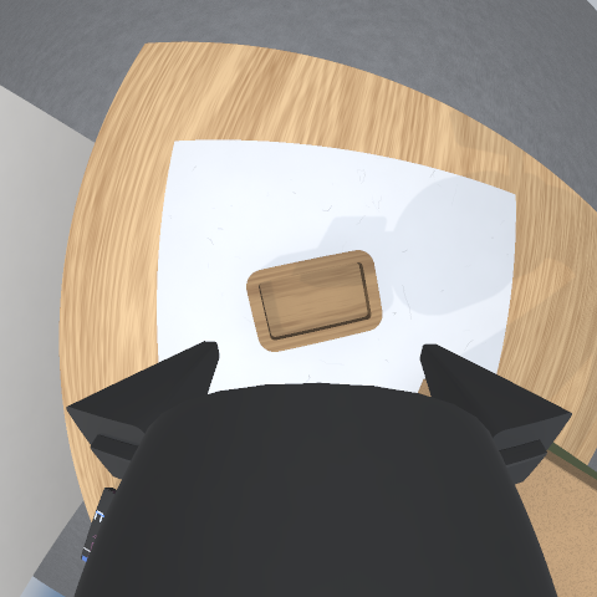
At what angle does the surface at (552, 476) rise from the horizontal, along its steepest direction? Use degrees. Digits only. 78
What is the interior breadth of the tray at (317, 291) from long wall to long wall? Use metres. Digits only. 0.03
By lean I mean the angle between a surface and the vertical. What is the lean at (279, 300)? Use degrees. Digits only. 90
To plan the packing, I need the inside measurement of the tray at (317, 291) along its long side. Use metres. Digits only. 0.06
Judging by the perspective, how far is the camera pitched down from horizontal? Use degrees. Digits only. 83
